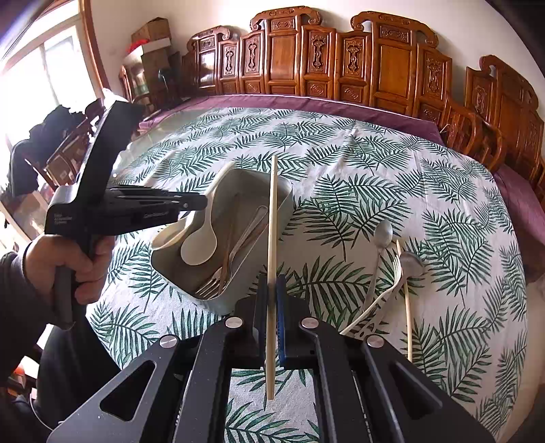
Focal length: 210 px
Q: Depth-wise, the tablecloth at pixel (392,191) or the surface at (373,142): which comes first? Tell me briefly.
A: The tablecloth at pixel (392,191) is closer to the camera.
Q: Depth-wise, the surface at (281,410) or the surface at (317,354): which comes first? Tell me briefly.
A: The surface at (317,354) is closer to the camera.
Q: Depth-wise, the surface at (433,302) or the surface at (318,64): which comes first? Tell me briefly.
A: The surface at (433,302) is closer to the camera.
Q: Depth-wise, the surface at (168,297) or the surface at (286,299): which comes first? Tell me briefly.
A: The surface at (286,299) is closer to the camera.
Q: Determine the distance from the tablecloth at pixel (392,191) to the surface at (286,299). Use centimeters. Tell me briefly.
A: Roughly 34.7 cm in a straight line.
